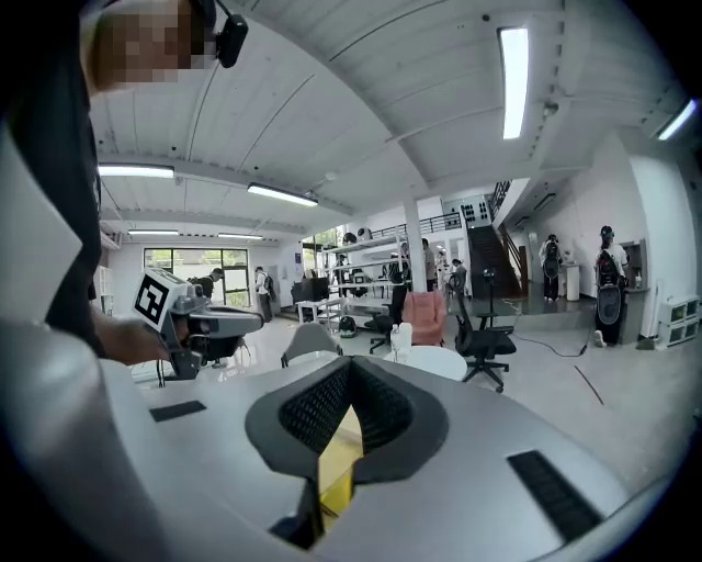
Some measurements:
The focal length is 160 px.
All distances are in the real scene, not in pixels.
**Question:** Give me the direct distance from the spot at 440,333 to the spot at 336,202. Round it.
**Answer:** 3.3 m

**Question:** Distance from camera: which is greater, the spot at 242,274 or the spot at 440,333?
**Answer:** The spot at 242,274

**Question:** Judging from the image, how far is the spot at 349,166 from the spot at 269,131? Round it.
**Answer:** 1.3 m

**Question:** Work out how far the spot at 242,274 is from the spot at 273,156. Round it.
**Answer:** 4.7 m

**Question:** The spot at 336,202 and the spot at 349,166: which of them is farther from the lens?
**Answer:** The spot at 336,202

**Question:** How far is the spot at 273,156 from me, looking through this camera? Round it.
**Answer:** 1.8 m

**Question:** What's the camera's distance to the spot at 498,337? Round it.
**Answer:** 1.2 m

